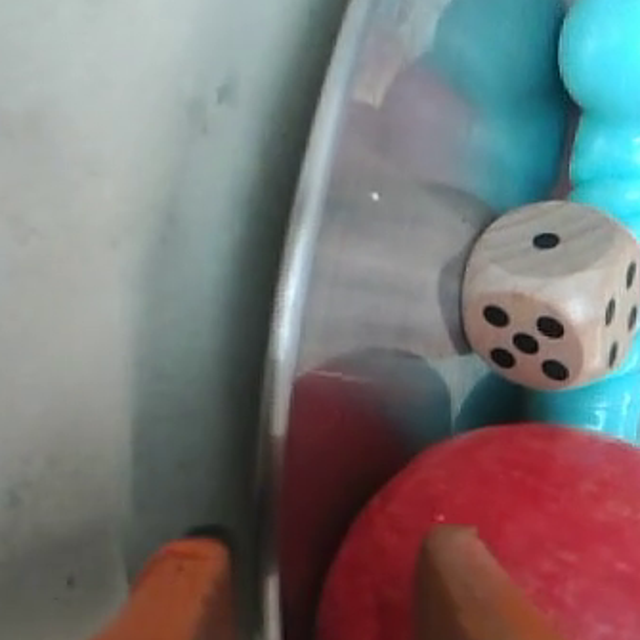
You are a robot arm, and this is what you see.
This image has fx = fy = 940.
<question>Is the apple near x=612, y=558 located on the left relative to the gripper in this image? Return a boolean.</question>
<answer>false</answer>
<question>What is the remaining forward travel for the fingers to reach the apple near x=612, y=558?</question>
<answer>about 0.018 metres</answer>
